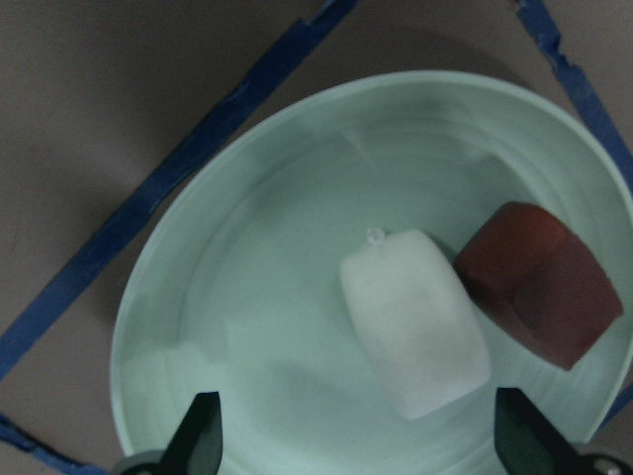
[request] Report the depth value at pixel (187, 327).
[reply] 6.3 in
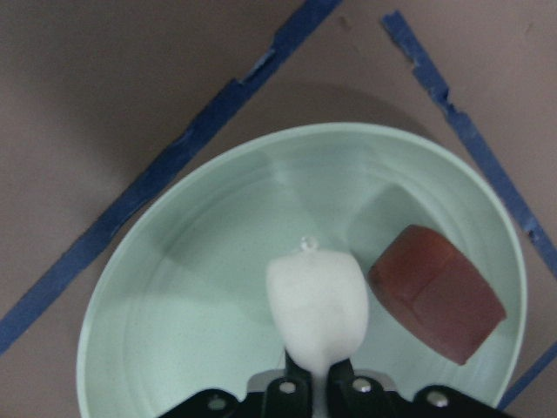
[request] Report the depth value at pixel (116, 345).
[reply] 6.2 in
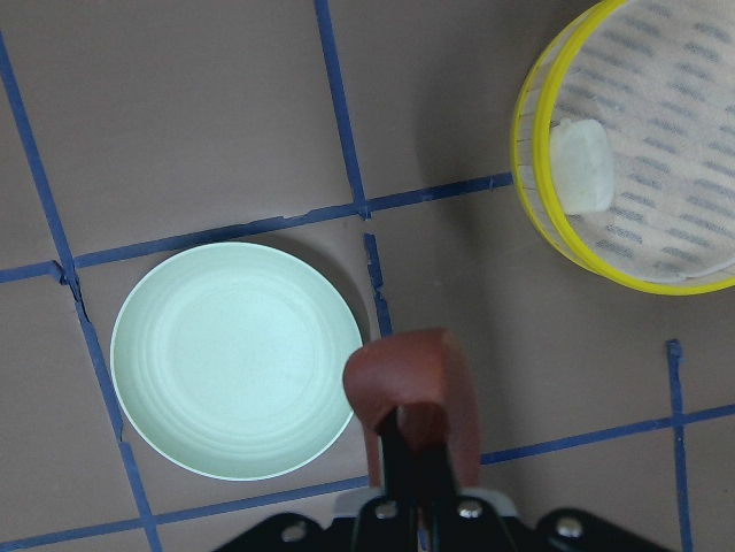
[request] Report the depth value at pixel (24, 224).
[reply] 16.5 in
